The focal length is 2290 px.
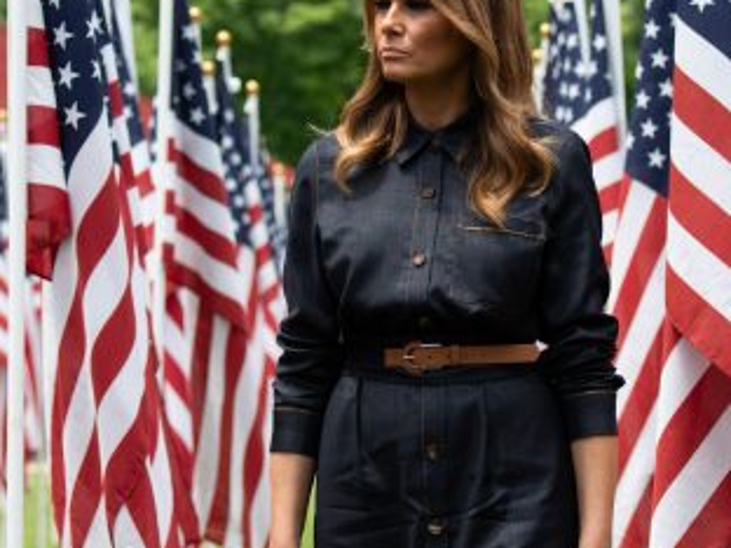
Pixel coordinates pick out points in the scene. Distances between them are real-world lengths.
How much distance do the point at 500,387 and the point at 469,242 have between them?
0.32 meters

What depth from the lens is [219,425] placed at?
12878 mm

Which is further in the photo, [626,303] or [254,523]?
[254,523]

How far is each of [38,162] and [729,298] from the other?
232cm

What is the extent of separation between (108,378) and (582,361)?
3.26m

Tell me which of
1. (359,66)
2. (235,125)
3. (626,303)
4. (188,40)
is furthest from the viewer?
(359,66)

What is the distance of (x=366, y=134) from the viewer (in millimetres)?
5089

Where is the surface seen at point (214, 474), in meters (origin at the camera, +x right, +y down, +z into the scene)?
(-0.85, 1.12, 12.86)

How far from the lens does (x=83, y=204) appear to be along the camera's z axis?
25.2ft

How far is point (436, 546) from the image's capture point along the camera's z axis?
15.8 feet

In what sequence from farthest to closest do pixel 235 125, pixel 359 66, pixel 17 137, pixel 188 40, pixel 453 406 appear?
1. pixel 359 66
2. pixel 235 125
3. pixel 188 40
4. pixel 17 137
5. pixel 453 406

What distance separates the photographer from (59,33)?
7.61 meters

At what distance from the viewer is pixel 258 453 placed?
13.1 metres

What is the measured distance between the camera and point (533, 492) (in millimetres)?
4818

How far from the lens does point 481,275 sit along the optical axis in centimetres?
486

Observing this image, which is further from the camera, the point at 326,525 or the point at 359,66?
the point at 359,66

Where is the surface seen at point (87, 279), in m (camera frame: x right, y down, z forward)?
(-0.93, 0.02, 7.72)

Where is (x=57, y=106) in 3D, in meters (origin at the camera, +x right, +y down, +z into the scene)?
(-1.02, -0.56, 7.62)

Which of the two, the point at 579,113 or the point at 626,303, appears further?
the point at 579,113

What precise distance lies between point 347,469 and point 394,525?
0.16 meters

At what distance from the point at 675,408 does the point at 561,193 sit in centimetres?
226

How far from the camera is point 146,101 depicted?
3713 centimetres

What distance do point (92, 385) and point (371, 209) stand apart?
10.1 feet
